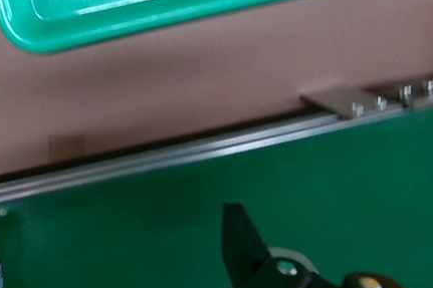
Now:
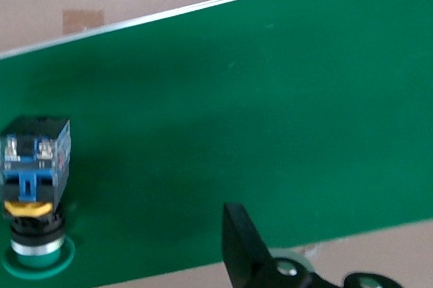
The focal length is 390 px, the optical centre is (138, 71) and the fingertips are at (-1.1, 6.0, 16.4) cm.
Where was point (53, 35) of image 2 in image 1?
[39, 155]
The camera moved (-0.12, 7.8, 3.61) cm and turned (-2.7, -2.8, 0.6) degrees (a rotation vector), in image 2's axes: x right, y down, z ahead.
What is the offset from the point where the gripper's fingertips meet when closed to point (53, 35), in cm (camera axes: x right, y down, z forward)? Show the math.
Same point in image 1: (39, 155)
Lens distortion: small
Corrected for the turn = (39, 155) rotated by (2.7, 2.8, -0.6) degrees = (61, 136)
Disparity in y = 136 − 35 = 101 px
Pixels from centre = 136 − 71 = 65 px
Depth = (focal length × move down − pixels from centre × move ahead) / disparity = (390 × 7.8 − 65 × 3.61) / 101 = (3042 − 234.65) / 101 = 2807.35 / 101 = 27.8 cm
Right of the camera = (x − centre x) × depth / focal length = (53 − 138) × 27.8 / 390 = -6.1 cm
Down from the camera = (y − centre y) × depth / focal length = (35 − 71) × 27.8 / 390 = -2.6 cm
From the fingertips = (right, down, depth) − fingertips = (-6.1, -2.6, 27.8) − (-1.1, 6.0, 16.4) = (-5.0, -8.6, 11.4) cm
Would closing now pinch that exact spot? no
